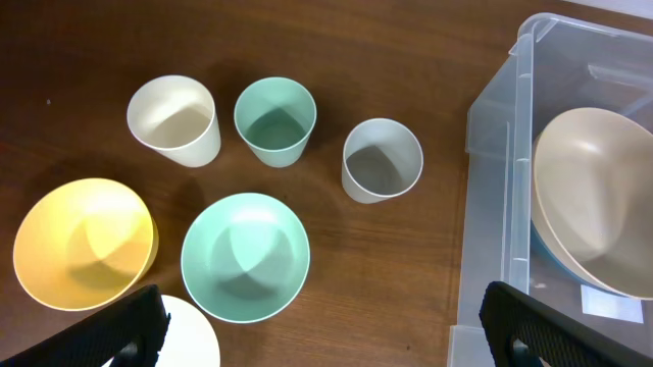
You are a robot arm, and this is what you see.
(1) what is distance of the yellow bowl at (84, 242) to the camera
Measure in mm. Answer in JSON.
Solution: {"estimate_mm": 342}
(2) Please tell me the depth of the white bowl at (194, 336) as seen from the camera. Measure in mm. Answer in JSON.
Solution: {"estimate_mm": 315}
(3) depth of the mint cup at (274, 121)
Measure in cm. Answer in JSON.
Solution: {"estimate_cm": 38.7}
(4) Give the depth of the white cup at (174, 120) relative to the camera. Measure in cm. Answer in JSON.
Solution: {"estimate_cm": 36.0}
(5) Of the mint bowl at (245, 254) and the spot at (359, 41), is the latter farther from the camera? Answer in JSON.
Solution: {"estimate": true}
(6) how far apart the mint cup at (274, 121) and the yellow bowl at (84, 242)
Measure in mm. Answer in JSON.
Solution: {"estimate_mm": 239}
